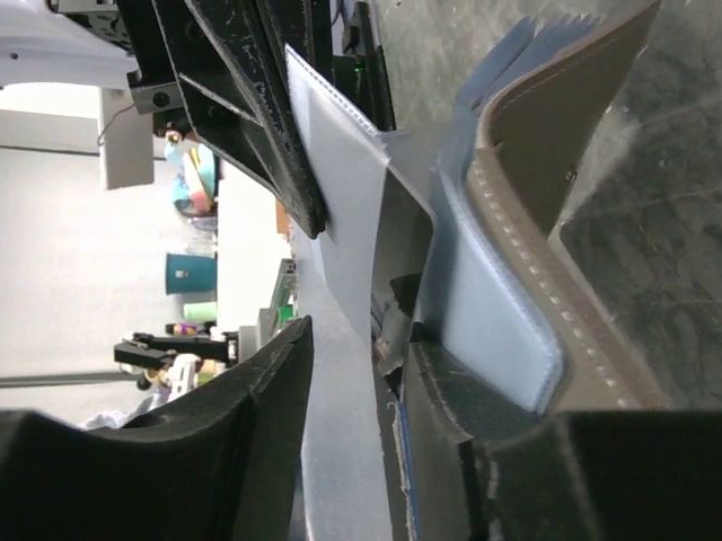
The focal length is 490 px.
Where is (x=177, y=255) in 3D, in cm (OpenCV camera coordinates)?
(-106.5, -8.9, 287.5)

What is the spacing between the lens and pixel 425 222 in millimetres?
100

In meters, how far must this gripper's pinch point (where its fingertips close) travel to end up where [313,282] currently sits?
0.608

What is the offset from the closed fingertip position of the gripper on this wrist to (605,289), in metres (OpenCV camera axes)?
(0.098, -0.011, 0.040)

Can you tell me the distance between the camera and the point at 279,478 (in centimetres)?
9.1

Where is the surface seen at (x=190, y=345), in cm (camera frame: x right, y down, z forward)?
(-39.5, 17.3, 114.2)

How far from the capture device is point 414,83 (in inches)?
15.18

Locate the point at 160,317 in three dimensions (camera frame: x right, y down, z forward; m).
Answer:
(-1.157, 0.270, 2.860)

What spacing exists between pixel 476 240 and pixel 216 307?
287.1 centimetres

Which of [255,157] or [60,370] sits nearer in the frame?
[255,157]

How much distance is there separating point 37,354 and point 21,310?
266 mm

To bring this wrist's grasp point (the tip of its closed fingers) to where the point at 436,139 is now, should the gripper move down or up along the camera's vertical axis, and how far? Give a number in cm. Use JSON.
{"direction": "up", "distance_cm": 4.6}

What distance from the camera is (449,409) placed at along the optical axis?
79mm

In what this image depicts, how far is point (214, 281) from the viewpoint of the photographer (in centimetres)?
287.9

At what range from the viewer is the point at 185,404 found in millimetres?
85

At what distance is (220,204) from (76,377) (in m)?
1.257

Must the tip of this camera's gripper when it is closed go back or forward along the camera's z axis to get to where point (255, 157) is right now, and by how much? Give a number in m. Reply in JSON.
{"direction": "forward", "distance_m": 0.022}

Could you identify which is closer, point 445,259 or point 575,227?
point 445,259

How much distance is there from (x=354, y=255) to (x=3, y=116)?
3420 mm

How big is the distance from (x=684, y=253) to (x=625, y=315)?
33 mm

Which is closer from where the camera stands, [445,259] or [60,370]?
[445,259]

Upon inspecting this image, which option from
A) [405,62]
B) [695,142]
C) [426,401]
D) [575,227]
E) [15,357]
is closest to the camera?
[426,401]

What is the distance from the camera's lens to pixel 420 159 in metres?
0.103

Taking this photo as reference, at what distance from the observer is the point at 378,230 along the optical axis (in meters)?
0.118

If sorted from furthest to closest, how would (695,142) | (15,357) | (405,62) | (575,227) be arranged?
1. (15,357)
2. (405,62)
3. (575,227)
4. (695,142)

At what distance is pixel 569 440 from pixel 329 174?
0.108 metres

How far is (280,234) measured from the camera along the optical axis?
304.8cm
